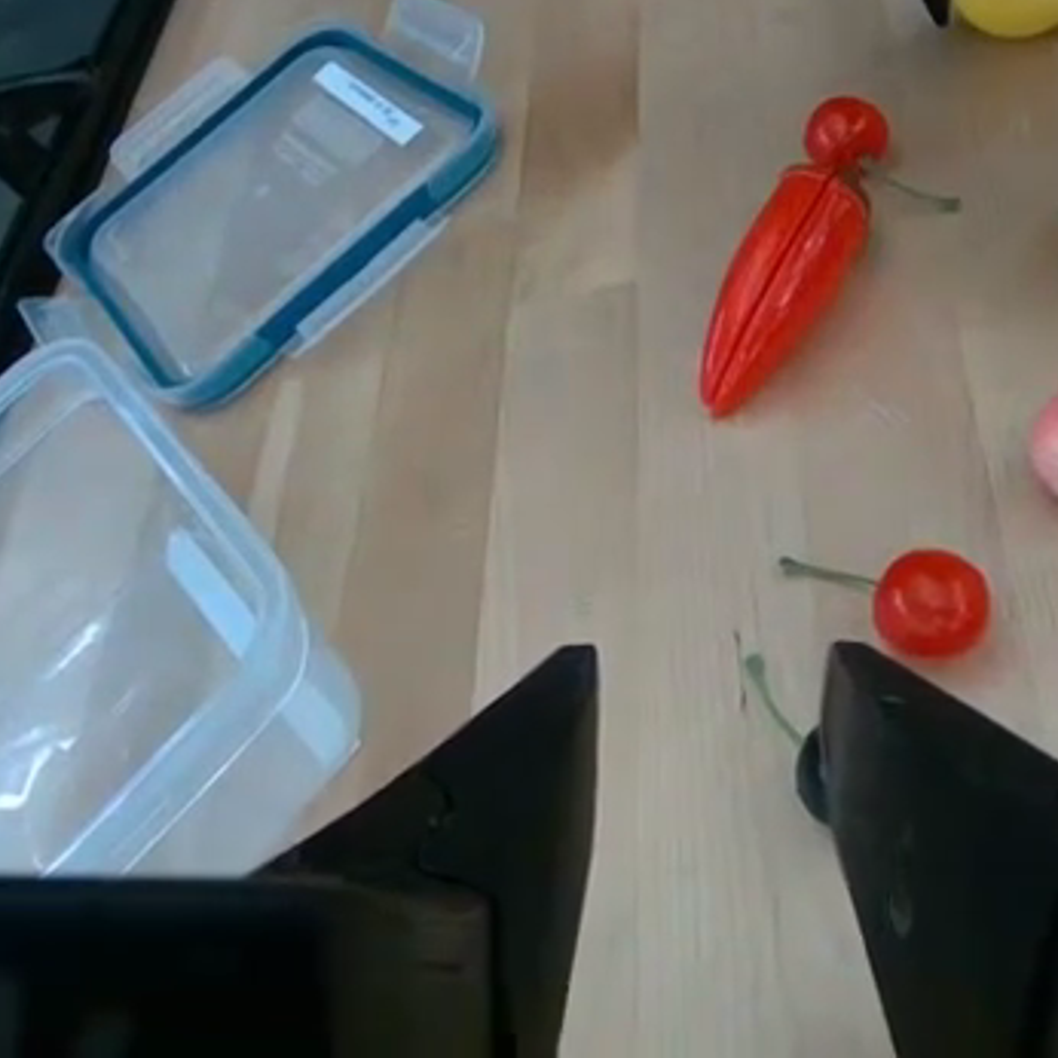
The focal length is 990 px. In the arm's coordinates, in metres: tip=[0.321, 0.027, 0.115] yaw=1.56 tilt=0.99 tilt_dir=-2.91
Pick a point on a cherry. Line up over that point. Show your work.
Cherry: at (931, 597)
Spot straight below the gripper: (885, 925)
Offset right in the image ≈ 0.022 m
Offset up in the image ≈ 0.062 m
Image right, in the arm's axes = (cos(yaw), sin(yaw)) = (cos(1.56), sin(1.56)) = (0.011, 1.000)
Image up, in the arm's axes = (-sin(yaw), cos(yaw)) = (-1.000, 0.011)
Move = offset right * image right + offset up * image up = 0.022 * (0.011, 1.000) + 0.062 * (-1.000, 0.011) = (-0.062, 0.023) m
Target = tip + move = (0.321, 0.027) + (-0.062, 0.023) = (0.259, 0.050) m
Length of the move = sqrt((-0.062)^2 + 0.023^2) = 0.066 m
Lined up already (within 0.02 m)? 0.066 >= 0.02, so no
